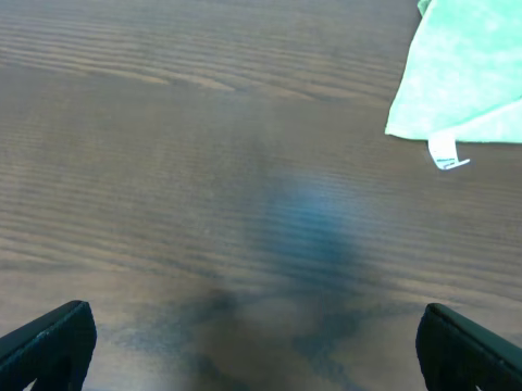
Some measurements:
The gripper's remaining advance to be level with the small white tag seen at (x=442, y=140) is 22.8 cm.
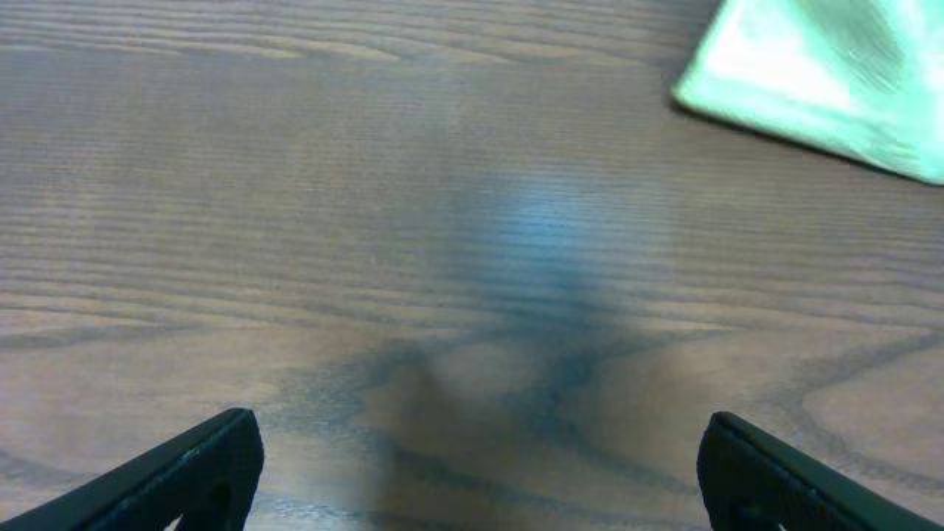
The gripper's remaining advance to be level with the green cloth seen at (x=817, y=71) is 24.8 cm.
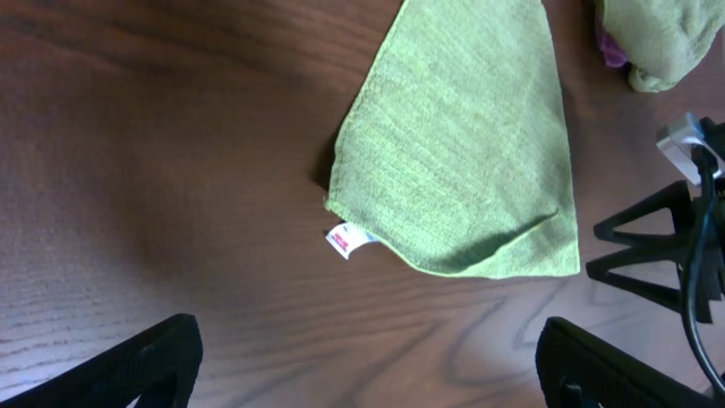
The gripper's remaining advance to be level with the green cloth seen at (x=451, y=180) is 21.6 cm.
